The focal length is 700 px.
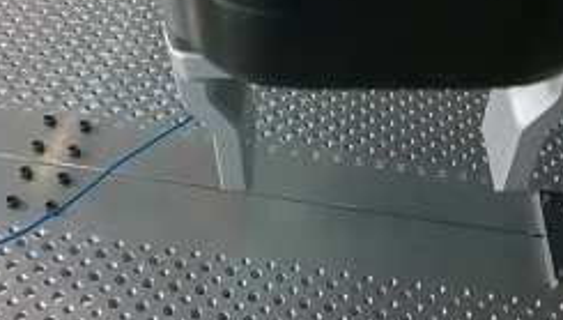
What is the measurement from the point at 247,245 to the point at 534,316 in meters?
0.238

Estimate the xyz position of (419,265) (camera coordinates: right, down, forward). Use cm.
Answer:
(11.4, 8.7, 57.3)

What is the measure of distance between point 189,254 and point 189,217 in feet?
0.117

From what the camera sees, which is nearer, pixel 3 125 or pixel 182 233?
pixel 182 233

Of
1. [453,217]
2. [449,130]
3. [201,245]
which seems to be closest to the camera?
[201,245]

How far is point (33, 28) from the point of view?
702mm

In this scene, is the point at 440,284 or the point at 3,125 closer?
the point at 440,284

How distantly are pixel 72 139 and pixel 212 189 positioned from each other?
131mm

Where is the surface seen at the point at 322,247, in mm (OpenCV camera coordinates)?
(34, 72, 574)

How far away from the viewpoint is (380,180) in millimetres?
629

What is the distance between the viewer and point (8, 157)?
59.6 centimetres

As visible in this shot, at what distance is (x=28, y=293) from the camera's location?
519 millimetres

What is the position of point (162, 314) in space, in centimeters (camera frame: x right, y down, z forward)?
(-8.7, 11.3, 51.9)

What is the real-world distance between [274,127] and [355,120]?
0.080 m

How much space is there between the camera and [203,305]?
20.78 inches

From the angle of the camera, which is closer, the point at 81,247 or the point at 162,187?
the point at 81,247

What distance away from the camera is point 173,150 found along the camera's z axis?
0.623 m

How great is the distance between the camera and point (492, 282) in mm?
571

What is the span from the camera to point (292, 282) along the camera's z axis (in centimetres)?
54.9

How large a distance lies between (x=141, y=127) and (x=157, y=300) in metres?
0.176

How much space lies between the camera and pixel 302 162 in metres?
0.632

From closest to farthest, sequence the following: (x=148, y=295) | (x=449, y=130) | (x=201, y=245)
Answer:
(x=148, y=295), (x=201, y=245), (x=449, y=130)

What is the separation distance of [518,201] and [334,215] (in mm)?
175
